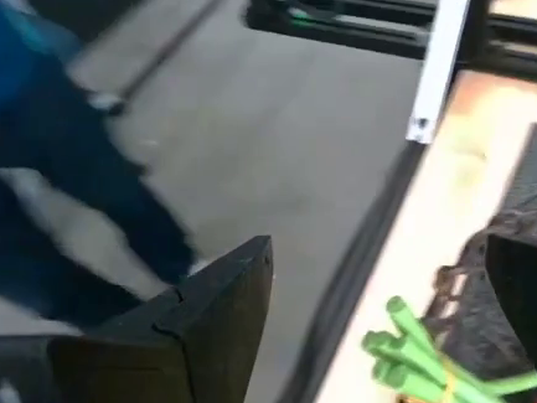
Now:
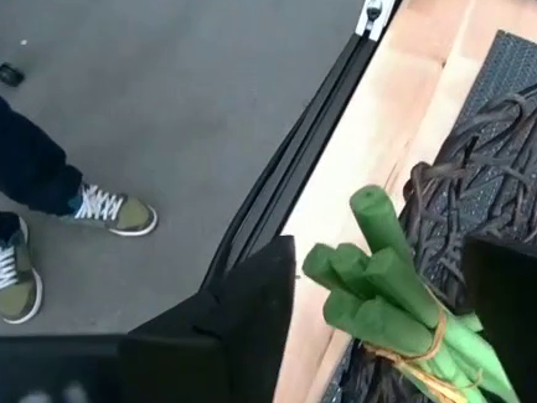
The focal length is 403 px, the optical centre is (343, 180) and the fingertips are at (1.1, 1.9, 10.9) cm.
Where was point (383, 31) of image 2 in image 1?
[432, 135]
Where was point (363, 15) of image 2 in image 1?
[413, 124]
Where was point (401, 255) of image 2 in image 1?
[418, 339]
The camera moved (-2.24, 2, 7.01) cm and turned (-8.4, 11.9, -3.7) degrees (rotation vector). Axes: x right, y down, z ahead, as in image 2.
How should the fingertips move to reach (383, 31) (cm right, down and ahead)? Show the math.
Match in image 1: (432, 135)
Lens distortion: small
With the camera's turn undone = (432, 135) rotated by (8.4, -11.9, 3.7) degrees = (353, 79)
Parallax in y = 79 - 31 = 48 px
Pixels from centre = 79 - 180 = -101 px
Depth = (focal length × move down - pixels from centre × move ahead) / parallax = (403 × 2 - (-101) × 7.01) / 48 = (806 - (-708.01)) / 48 = 1514.01 / 48 = 31.5 cm
Right of the camera = (x - centre x) × depth / focal length = (383 - 343) × 31.5 / 403 = 3.1 cm
Down from the camera = (y - centre y) × depth / focal length = (31 - 180) × 31.5 / 403 = -11.6 cm
From the fingertips = (right, down, depth) - fingertips = (3.1, -11.6, 31.5) - (1.1, 1.9, 10.9) = (2.0, -13.5, 20.6) cm
Between the fingers? no
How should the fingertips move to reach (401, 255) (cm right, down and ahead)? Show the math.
Match in image 1: (418, 339)
Lens distortion: small
With the camera's turn undone = (418, 339) rotated by (8.4, -11.9, 3.7) degrees = (324, 274)
Parallax in x = 324 - 401 = -77 px
Pixels from centre = 324 - 343 = -19 px
Depth = (focal length × move right - pixels from centre × move ahead) / parallax = (403 × (-2.24) - (-19) × 7.01) / (-77) = (-902.72 - (-133.19)) / (-77) = -769.53 / (-77) = 10.0 cm
Right of the camera = (x - centre x) × depth / focal length = (401 - 343) × 10.0 / 403 = 1.4 cm
Down from the camera = (y - centre y) × depth / focal length = (255 - 180) × 10.0 / 403 = 1.9 cm
From the fingertips = (right, down, depth) - fingertips = (1.4, 1.9, 10.0) - (1.1, 1.9, 10.9) = (0.3, 0.0, -0.9) cm
Between the fingers? yes
